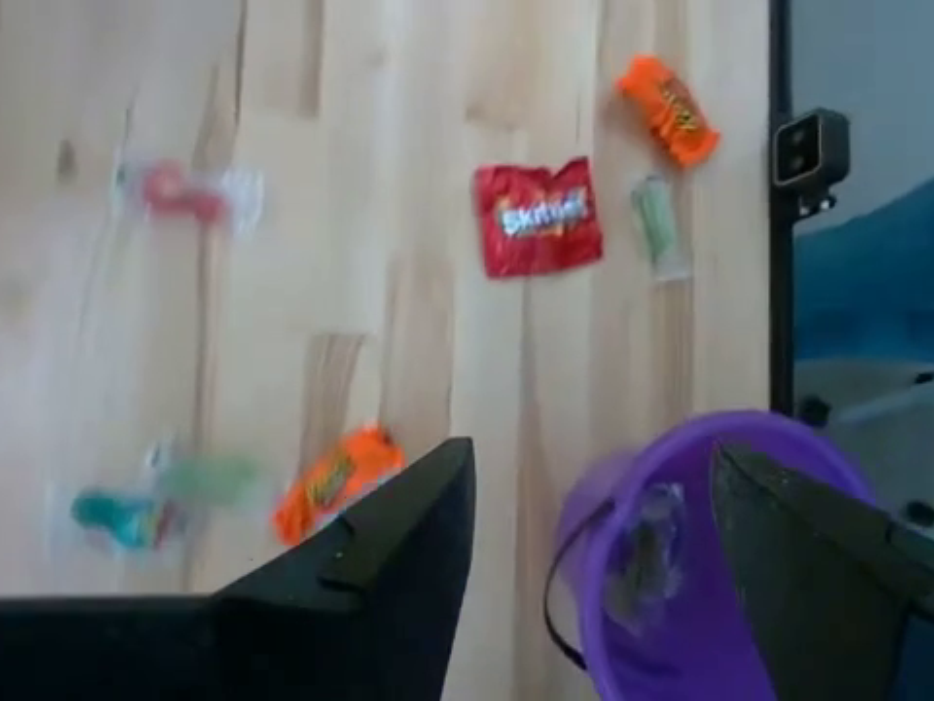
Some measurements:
### 12 cm of clearance, enough for the candy at (536, 203)? Answer yes or no.
Yes.

### Estimate the actual length of the small orange packet at (652, 86). [cm]
8.2 cm.

